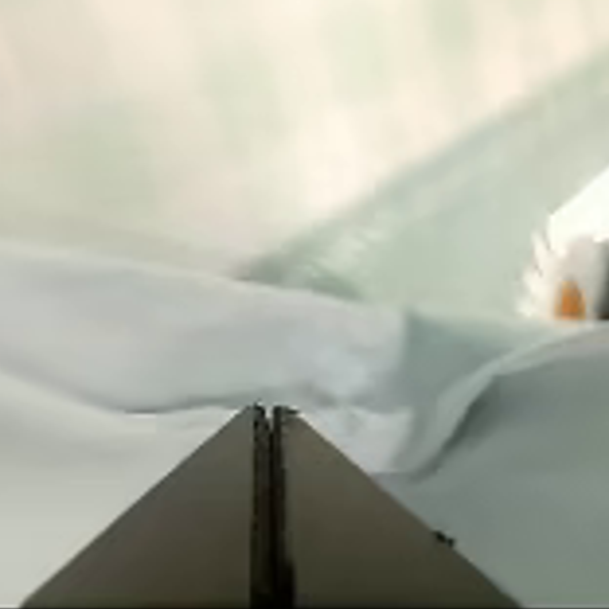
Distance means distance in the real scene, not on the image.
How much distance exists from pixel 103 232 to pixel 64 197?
2.1 cm

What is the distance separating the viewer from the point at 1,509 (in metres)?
0.328

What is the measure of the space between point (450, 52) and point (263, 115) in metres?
0.140

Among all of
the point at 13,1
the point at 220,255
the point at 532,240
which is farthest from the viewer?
the point at 532,240

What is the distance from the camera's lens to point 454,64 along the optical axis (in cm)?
49.2

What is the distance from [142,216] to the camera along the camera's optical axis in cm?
35.8

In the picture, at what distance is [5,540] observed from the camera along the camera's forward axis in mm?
330

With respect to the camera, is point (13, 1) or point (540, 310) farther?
point (540, 310)

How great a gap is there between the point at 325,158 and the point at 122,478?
0.558 ft

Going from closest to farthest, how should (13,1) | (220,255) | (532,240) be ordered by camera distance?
(13,1) → (220,255) → (532,240)

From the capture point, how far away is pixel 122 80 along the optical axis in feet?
1.127

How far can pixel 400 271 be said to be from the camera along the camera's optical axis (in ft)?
1.562

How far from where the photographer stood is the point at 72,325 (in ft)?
1.120

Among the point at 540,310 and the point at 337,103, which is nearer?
the point at 337,103

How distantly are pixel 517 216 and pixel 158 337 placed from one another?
264 millimetres

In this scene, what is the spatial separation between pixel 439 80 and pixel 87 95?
0.214 m

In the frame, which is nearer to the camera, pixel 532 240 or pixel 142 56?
pixel 142 56

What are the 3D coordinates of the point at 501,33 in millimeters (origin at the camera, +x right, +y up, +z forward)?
(109, 150, 520)

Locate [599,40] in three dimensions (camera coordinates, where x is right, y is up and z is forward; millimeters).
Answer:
(188, 169, 602)

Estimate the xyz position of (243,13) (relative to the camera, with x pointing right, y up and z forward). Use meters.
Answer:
(-0.025, 0.119, 0.382)

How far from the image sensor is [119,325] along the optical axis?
1.167ft

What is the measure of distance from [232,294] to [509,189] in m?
0.219

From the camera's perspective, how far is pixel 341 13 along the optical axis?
42.5 cm
